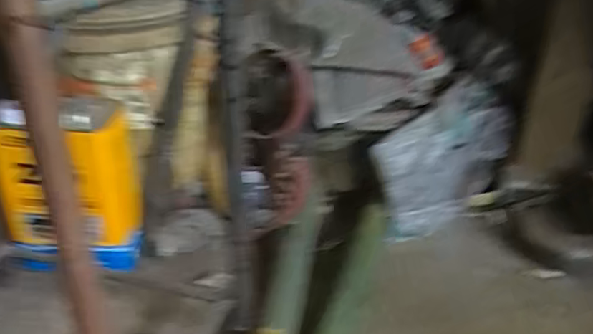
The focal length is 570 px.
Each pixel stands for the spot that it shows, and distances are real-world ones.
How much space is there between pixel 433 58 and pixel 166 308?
0.66 meters

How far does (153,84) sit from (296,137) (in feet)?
0.83

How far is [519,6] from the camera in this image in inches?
42.21

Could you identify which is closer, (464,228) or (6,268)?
(6,268)

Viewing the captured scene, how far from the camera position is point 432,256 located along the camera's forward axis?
0.91 m

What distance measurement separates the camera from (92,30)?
789mm

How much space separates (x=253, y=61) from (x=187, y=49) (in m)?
0.13

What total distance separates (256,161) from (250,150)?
5.4 centimetres

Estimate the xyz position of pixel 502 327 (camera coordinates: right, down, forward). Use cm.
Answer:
(27.2, 21.2, 75.2)

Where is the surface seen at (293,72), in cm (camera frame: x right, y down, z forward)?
(-0.5, -16.0, 96.0)

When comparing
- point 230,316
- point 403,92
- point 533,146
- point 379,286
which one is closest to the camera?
point 230,316

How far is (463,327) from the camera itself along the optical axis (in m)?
0.75

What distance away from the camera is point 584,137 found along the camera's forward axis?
96.4 cm

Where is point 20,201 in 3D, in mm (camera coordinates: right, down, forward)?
(-391, 49, 806)

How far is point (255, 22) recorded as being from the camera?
3.233ft

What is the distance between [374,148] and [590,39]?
381 millimetres

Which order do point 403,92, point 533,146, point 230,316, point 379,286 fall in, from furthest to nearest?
point 533,146 → point 403,92 → point 379,286 → point 230,316

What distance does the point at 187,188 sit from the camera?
3.156ft

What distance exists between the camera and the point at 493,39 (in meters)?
1.09

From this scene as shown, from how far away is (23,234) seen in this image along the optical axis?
833mm

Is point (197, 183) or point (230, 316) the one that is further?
point (197, 183)

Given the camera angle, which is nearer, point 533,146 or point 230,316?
point 230,316

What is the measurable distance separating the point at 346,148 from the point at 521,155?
1.046ft
